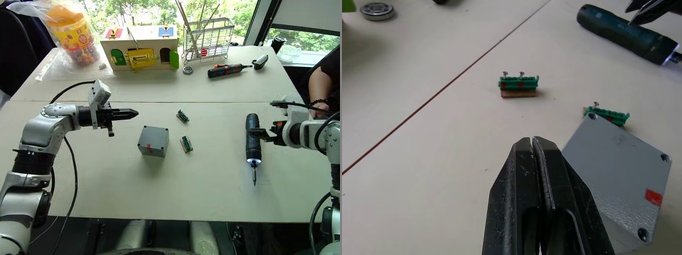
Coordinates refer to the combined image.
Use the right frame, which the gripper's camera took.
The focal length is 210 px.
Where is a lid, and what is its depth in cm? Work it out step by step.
Location: (623, 158)
Opposite edges: (593, 113), (655, 227)
Apparent size = √((655 − 593)² + (227 − 113)²) = 130 px
Real size ≈ 9.3 cm
Depth = focal length × real size / apparent size = 210 × 9.3 / 130 = 15.0 cm
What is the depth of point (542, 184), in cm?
6.7
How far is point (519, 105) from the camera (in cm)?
25.2
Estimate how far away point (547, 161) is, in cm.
7.2
